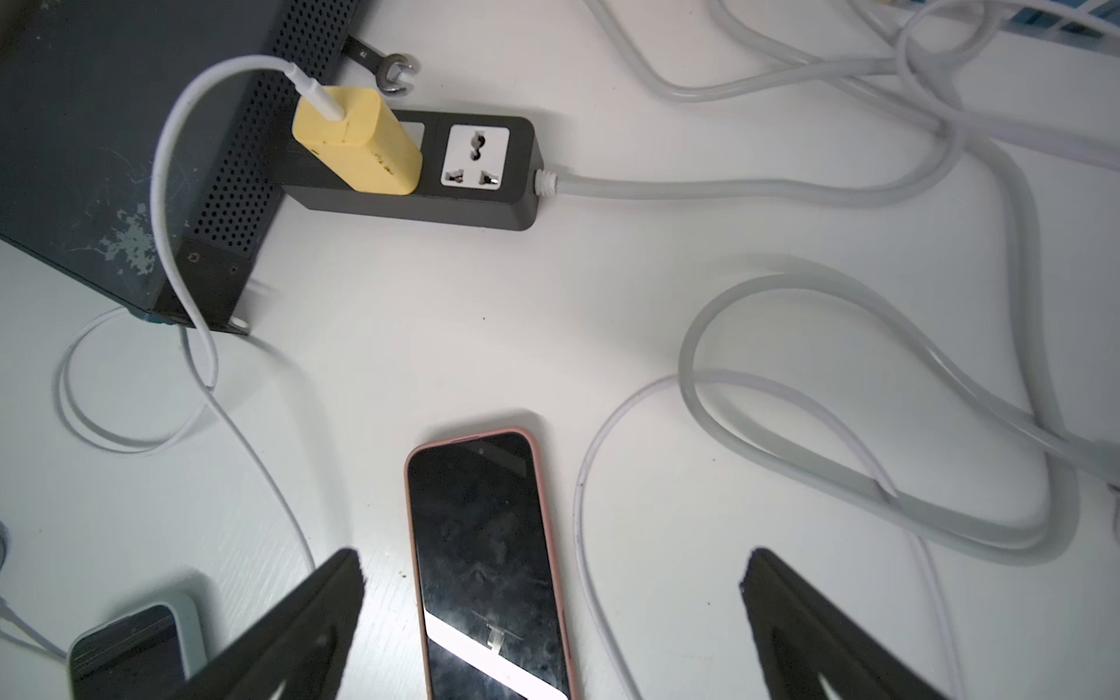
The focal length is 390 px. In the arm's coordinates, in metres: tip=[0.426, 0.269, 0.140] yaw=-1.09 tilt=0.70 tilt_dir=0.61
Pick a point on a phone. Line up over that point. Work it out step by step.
Phone: at (484, 557)
Where the gripper would land: (575, 501)
Offset right in the image ≈ -0.047 m
Offset up in the image ≈ -0.026 m
Image right, in the arm's axes = (cos(yaw), sin(yaw)) = (cos(-1.09), sin(-1.09)) = (0.462, -0.887)
Image up, in the arm's axes = (-sin(yaw), cos(yaw)) = (0.887, 0.462)
Move = offset right * image right + offset up * image up = -0.047 * (0.462, -0.887) + (-0.026) * (0.887, 0.462) = (-0.045, 0.030) m
Target = tip + move = (0.426, 0.269) + (-0.045, 0.030) = (0.381, 0.299) m
Distance to move = sqrt((-0.045)^2 + 0.030^2) = 0.054 m
Lined up already (within 0.02 m)? 0.054 >= 0.02, so no
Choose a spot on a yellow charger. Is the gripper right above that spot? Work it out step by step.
Yellow charger: at (363, 147)
Where the gripper would land: (575, 501)
Offset right in the image ≈ -0.091 m
Offset up in the image ≈ 0.149 m
Image right, in the arm's axes = (cos(yaw), sin(yaw)) = (cos(-1.09), sin(-1.09)) = (0.462, -0.887)
Image up, in the arm's axes = (-sin(yaw), cos(yaw)) = (0.887, 0.462)
Move = offset right * image right + offset up * image up = -0.091 * (0.462, -0.887) + 0.149 * (0.887, 0.462) = (0.090, 0.150) m
Target = tip + move = (0.426, 0.269) + (0.090, 0.150) = (0.516, 0.419) m
Distance to move = sqrt(0.090^2 + 0.150^2) = 0.175 m
Lined up (within 0.02 m)? 0.175 >= 0.02, so no
